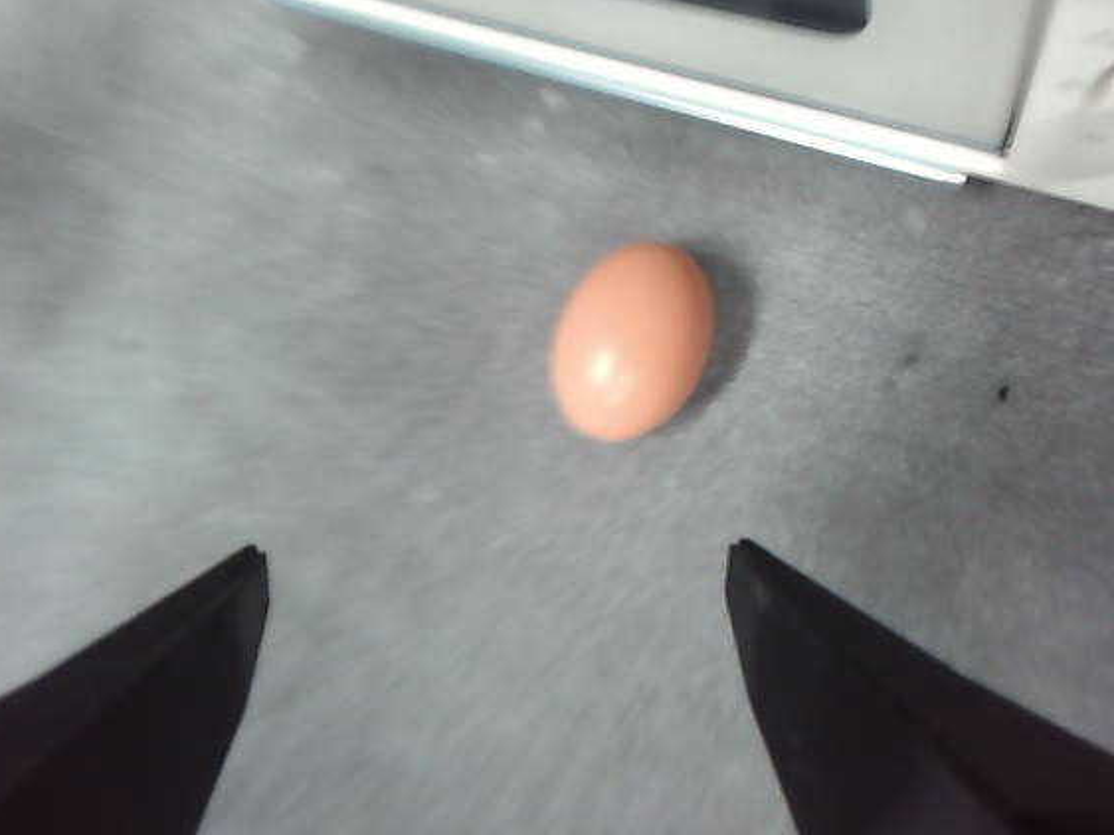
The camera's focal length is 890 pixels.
Teleop here, how wide is the egg at (632,341) so I can set the jaws? Roughly is fine.
=> about 4cm
What's the depth to the egg at (632,341)? Roughly is fine.
=> about 24cm
